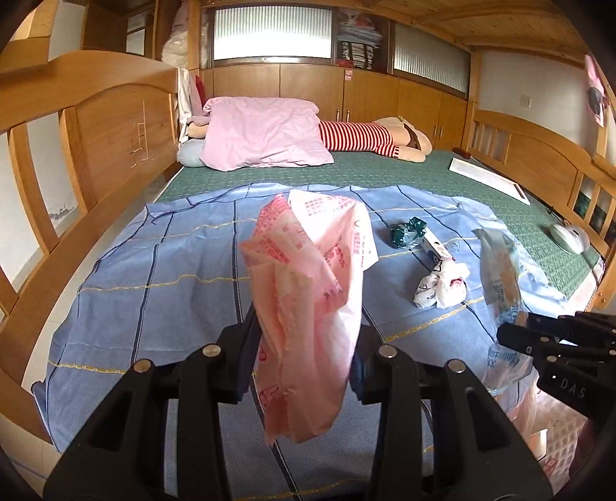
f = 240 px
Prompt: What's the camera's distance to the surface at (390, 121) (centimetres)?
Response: 107.9 centimetres

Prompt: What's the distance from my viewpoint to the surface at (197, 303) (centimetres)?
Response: 31.2 centimetres

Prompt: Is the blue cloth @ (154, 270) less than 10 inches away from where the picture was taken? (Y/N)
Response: N

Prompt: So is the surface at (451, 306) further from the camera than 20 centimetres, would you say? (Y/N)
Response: Y

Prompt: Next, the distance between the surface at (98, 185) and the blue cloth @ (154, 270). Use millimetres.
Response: 271 millimetres

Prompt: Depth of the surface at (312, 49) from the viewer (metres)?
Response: 1.068 metres

